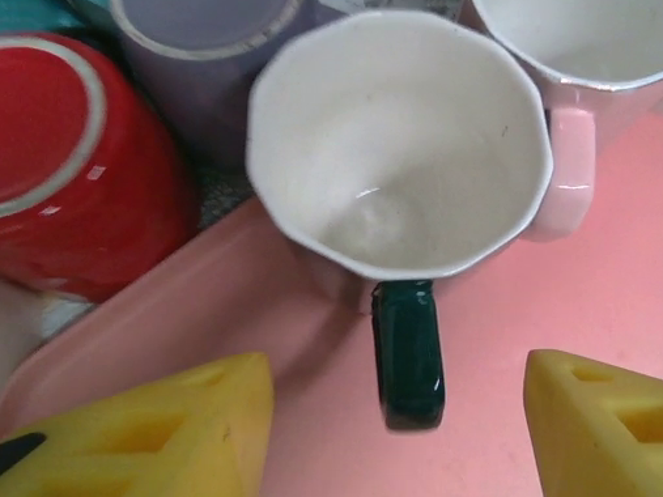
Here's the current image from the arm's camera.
Would nudging the camera leftward bring the red mug closer to the middle of the view?

yes

A gripper heading camera-right to come level with the red mug halts here. Which error is this, overshot or stopped short?

overshot

